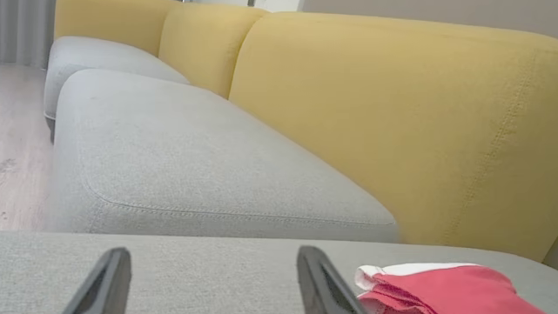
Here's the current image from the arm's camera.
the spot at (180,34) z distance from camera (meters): 2.27
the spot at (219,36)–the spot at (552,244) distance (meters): 1.35
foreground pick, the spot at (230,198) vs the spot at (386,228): spot at (230,198)
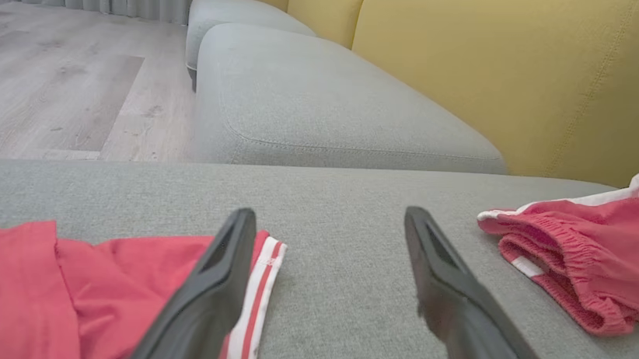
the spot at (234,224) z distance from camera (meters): 0.10
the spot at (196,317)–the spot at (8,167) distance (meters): 0.35
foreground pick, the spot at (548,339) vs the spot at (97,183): spot at (548,339)
